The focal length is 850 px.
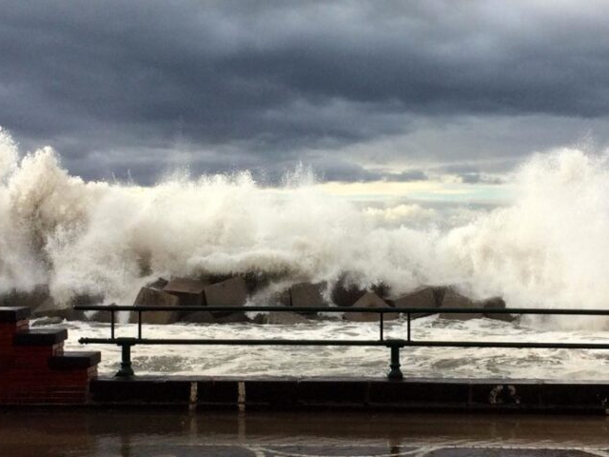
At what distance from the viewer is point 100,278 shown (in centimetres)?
2740

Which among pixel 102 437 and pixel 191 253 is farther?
pixel 191 253

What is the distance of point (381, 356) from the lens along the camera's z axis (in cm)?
1520

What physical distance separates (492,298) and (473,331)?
19.1ft

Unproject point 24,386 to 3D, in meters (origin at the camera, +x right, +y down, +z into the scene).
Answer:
(-2.80, 1.58, 8.58)

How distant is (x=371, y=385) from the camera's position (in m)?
8.53

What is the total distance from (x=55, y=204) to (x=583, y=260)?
1868 cm

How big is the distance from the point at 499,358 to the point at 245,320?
26.5 ft

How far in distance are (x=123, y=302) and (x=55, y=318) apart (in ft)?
10.4

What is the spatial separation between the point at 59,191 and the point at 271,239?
27.2 feet

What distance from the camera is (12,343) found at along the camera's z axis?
336 inches

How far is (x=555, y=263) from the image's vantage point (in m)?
28.0

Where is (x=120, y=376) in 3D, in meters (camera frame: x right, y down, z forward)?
(-1.89, 1.52, 8.76)

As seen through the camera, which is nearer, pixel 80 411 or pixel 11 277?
pixel 80 411

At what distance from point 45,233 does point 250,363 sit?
709 inches

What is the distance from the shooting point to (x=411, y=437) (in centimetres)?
732

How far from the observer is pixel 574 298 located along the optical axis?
26.7 meters

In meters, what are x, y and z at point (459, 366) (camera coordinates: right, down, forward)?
(2.67, 2.37, 14.61)

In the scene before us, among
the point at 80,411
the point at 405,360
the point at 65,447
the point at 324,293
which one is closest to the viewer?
the point at 65,447

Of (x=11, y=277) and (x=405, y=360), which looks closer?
(x=405, y=360)

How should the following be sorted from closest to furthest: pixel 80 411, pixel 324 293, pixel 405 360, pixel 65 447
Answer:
pixel 65 447
pixel 80 411
pixel 405 360
pixel 324 293

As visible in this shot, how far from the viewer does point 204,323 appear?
22.1 metres

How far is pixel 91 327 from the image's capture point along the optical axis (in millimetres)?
21127
